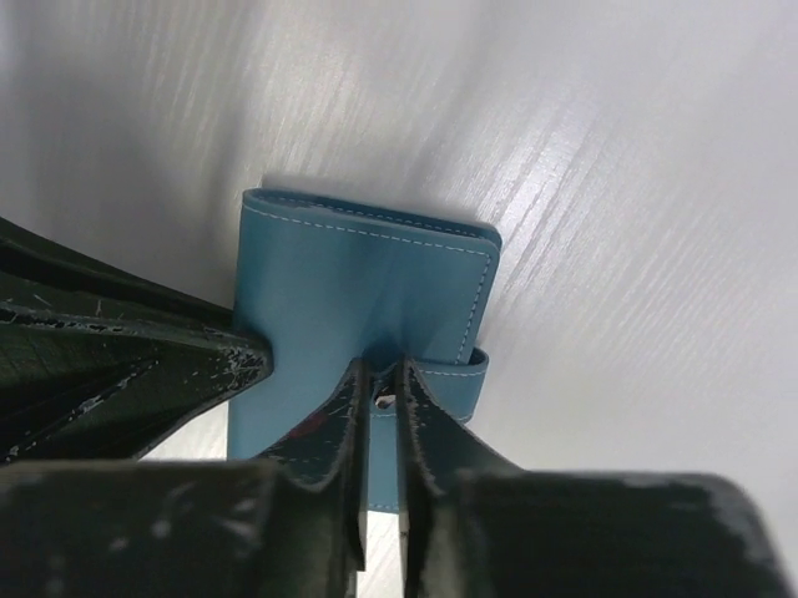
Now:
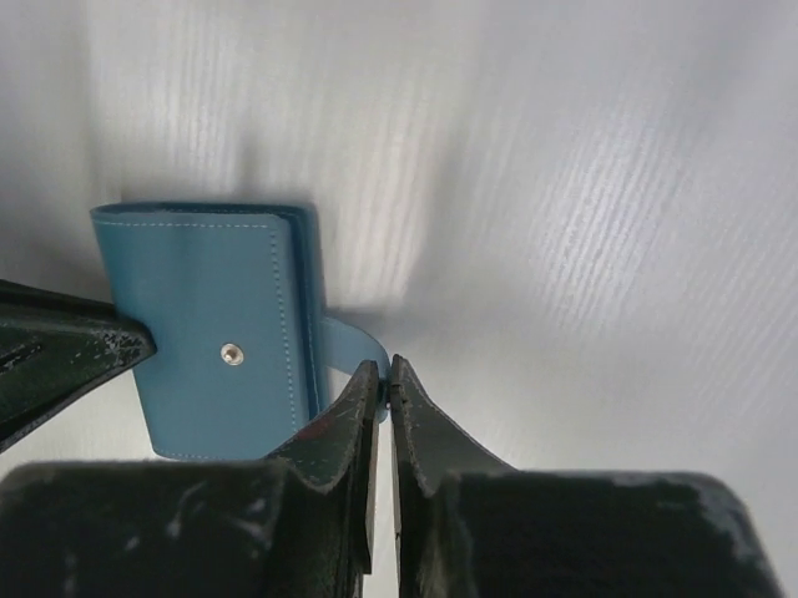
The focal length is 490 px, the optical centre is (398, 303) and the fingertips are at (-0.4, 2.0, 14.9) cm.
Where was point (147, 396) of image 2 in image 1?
[239, 421]
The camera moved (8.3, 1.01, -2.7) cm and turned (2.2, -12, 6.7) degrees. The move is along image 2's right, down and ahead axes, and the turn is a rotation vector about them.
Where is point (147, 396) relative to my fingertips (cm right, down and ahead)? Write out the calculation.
Match in image 1: (239, 421)
Lens distortion: small
Corrected for the turn = (239, 421) rotated by (-2.2, 12, -6.7) degrees = (361, 447)
Shift in x = 361 − 147 = 214 px
Pixels from centre = 361 − 398 = -37 px
Depth = (focal length × move right − pixels from centre × move ahead) ÷ shift = (490 × 8.3 − (-37) × (-2.7)) ÷ 214 = (4067 − 99.9) ÷ 214 = 3967.1 ÷ 214 = 18.5 cm
Right of the camera = (x − centre x) × depth ÷ focal length = (147 − 398) × 18.5 ÷ 490 = -9.5 cm
Down from the camera = (y − centre y) × depth ÷ focal length = (396 − 303) × 18.5 ÷ 490 = 3.5 cm
Offset = (right, down, depth) − fingertips = (-9.5, 3.5, 18.5) − (-0.4, 2.0, 14.9) = (-9.1, 1.5, 3.6) cm
Would closing now pinch that exact spot? no
